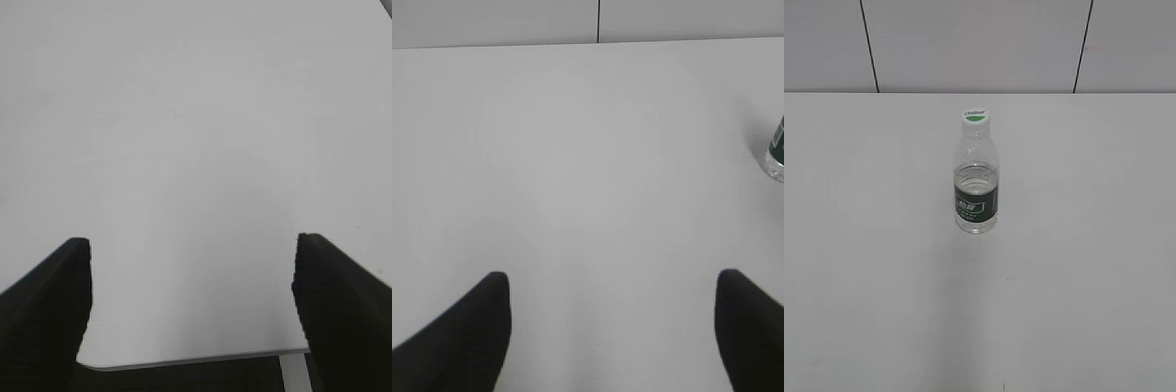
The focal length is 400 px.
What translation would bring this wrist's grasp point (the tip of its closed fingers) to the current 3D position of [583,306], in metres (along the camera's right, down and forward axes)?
(-0.012, 0.070, 0.255)

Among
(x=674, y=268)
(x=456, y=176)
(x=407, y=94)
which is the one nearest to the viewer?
(x=674, y=268)

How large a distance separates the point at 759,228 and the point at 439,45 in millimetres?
579

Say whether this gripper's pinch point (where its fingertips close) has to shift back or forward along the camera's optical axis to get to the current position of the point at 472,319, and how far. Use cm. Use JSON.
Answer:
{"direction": "back", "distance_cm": 2.7}

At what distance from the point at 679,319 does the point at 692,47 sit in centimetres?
50.7

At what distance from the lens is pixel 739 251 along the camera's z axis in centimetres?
41.0

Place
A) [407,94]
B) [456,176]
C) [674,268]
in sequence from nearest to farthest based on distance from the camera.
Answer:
[674,268]
[456,176]
[407,94]

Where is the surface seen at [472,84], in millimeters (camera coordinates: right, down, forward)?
(-177, -171, 621)

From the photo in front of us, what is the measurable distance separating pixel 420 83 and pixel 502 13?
0.170 meters

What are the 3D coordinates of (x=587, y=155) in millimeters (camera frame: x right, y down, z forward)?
(0, -52, 512)

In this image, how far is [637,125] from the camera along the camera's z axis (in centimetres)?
55.1

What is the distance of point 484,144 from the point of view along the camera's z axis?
529 millimetres

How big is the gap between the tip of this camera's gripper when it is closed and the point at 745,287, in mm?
38

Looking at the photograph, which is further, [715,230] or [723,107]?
[723,107]

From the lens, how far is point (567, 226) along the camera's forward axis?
43.8 cm

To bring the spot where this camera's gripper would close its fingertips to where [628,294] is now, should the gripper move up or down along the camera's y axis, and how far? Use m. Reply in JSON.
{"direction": "down", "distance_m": 0.062}

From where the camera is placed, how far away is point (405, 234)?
43.6 cm

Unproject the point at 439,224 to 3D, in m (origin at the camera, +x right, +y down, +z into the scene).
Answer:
(-0.159, 0.030, 0.444)

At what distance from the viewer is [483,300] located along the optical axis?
10.1 centimetres

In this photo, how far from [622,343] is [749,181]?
0.252m

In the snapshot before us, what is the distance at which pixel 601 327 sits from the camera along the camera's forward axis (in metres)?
0.362

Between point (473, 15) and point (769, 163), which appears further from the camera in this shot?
point (473, 15)

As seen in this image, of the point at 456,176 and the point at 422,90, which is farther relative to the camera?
the point at 422,90

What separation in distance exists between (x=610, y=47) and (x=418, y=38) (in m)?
0.319

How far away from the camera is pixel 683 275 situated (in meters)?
0.394

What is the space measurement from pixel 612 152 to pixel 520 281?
208mm

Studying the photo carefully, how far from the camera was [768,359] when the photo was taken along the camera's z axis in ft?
0.282
